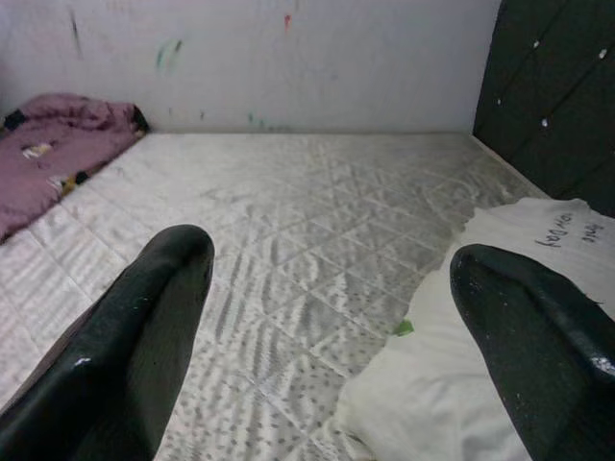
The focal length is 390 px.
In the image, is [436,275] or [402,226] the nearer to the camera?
[436,275]

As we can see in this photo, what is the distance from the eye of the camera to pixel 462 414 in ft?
1.176

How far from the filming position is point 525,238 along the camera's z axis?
0.554 metres

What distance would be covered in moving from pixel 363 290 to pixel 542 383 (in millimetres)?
623

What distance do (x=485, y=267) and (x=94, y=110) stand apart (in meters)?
1.536

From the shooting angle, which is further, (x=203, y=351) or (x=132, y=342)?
(x=203, y=351)

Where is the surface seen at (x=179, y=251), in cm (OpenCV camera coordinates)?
(-2.9, 0.5, 8.7)

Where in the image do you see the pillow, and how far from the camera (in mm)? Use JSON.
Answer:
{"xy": [413, 394], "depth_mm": 389}

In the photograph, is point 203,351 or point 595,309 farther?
point 203,351

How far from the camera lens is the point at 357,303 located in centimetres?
65.6

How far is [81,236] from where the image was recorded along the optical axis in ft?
2.763

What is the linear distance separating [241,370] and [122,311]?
1.681 feet

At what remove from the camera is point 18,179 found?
40.74 inches

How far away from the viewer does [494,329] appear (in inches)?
3.35

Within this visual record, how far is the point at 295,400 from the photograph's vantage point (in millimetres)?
498

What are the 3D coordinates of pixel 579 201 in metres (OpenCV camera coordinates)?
(0.481, -0.050, 0.697)

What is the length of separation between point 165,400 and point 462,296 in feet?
0.236

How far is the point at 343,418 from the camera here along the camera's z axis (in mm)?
447
